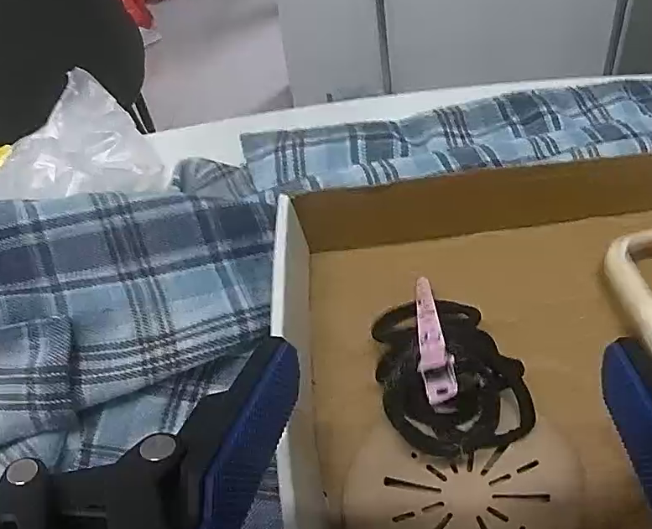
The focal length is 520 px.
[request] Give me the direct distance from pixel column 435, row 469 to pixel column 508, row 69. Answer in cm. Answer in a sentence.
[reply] The distance from pixel column 435, row 469 to pixel column 508, row 69 is 135.5 centimeters.
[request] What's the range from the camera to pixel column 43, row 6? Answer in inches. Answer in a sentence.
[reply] The z-distance from the camera to pixel column 43, row 6 is 27.0 inches.
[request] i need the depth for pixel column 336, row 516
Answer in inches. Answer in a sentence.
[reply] Pixel column 336, row 516 sits 6.6 inches from the camera.
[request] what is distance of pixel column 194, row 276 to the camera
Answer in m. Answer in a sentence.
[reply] Pixel column 194, row 276 is at a depth of 0.223 meters.
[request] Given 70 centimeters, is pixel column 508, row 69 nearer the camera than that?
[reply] No
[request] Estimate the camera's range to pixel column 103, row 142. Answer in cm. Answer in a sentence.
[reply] In this image, the depth of pixel column 103, row 142 is roughly 28.1 centimeters.
